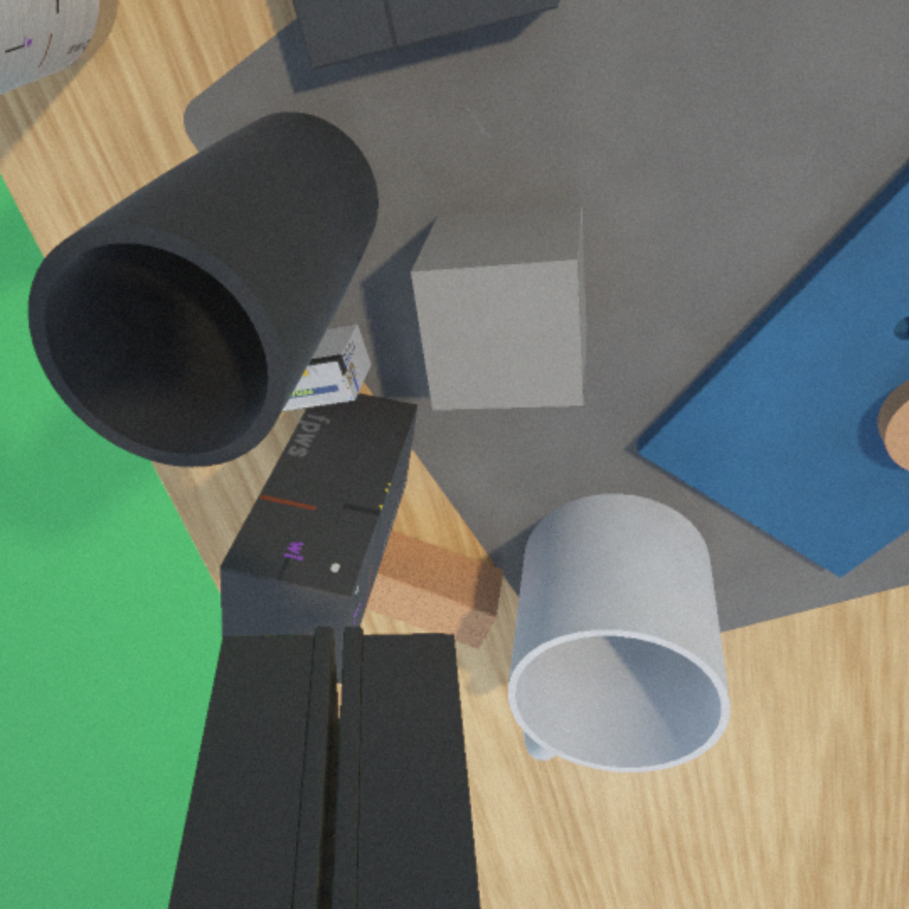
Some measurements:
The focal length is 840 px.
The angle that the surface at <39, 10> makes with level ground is 90 deg.
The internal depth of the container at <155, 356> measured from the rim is 5.0 inches.
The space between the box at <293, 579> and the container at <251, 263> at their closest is 1.9 inches.
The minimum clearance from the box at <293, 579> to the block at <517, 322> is 1.4 inches.
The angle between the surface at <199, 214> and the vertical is 1 deg.
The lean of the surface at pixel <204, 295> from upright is 2 deg.
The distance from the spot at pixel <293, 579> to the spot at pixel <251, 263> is 4.4 inches.
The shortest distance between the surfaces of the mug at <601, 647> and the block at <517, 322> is 3.2 inches.
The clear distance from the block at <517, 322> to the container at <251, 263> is 0.8 inches.
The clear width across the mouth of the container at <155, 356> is 2.5 inches.
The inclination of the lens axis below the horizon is 54 deg.
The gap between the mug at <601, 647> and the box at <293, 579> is 2.5 inches.
